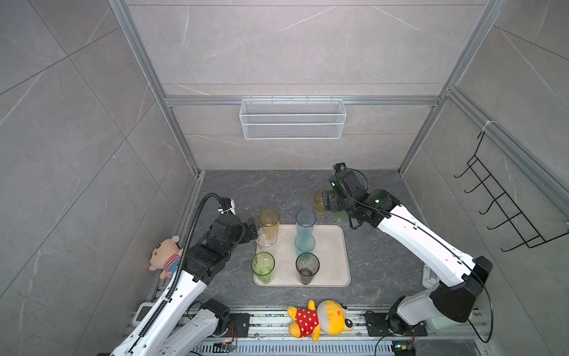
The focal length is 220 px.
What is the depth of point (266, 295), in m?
0.82
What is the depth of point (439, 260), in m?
0.43
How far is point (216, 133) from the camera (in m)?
1.09
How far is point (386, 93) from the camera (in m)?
0.92
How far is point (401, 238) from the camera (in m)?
0.48
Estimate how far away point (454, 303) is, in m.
0.43
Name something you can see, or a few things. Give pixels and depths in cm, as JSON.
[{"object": "dark grey plastic cup", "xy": [308, 264], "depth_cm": 71.6}, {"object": "tall green plastic cup", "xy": [263, 267], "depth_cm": 85.2}, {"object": "teal plastic cup", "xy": [302, 245], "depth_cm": 91.6}, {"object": "tall amber plastic cup", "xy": [269, 226], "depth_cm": 85.2}, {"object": "yellow bear plush toy", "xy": [330, 317], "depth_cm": 69.1}, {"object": "white wire mesh basket", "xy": [259, 120], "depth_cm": 90.6}]
